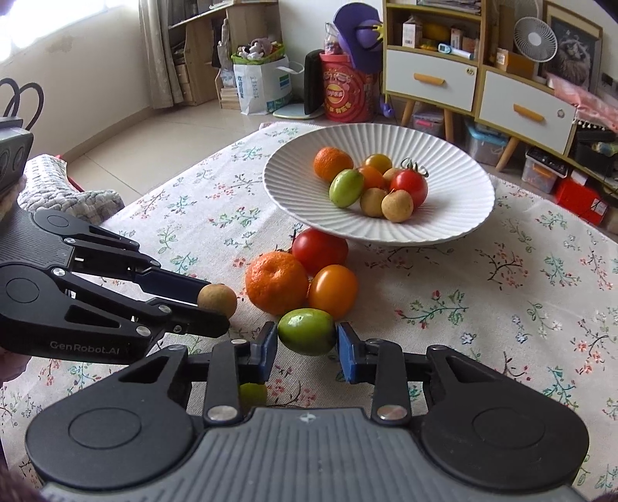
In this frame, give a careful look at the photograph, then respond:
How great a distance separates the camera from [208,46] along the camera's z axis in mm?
1550

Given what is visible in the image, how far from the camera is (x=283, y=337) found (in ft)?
0.456

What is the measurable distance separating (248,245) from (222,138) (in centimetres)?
120.3

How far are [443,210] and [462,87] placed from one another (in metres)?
0.900

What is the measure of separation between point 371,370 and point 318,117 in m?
1.397

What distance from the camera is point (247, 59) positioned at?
1.168 meters

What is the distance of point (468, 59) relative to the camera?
0.678m

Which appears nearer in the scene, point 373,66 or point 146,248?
point 146,248

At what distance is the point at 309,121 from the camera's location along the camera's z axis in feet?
4.094

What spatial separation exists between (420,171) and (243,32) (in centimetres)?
159.4

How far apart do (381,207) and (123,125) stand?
225.4 centimetres

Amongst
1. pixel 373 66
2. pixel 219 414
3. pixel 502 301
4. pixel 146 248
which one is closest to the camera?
pixel 219 414

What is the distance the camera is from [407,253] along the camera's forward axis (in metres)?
0.216

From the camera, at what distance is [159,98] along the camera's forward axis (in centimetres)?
167.7

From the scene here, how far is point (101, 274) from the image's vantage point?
15.0 cm

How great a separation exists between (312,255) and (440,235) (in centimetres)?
8.7

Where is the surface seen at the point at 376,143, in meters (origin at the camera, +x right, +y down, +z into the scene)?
(0.078, -0.133, 0.295)

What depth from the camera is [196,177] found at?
1.104ft

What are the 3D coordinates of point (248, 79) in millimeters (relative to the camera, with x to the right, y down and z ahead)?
(-299, -950, 1255)

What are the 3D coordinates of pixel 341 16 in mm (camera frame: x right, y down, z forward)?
(140, -993, 835)

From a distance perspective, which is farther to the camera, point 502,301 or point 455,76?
point 455,76

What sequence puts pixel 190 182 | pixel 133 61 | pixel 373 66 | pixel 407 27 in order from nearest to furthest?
pixel 190 182 < pixel 407 27 < pixel 373 66 < pixel 133 61
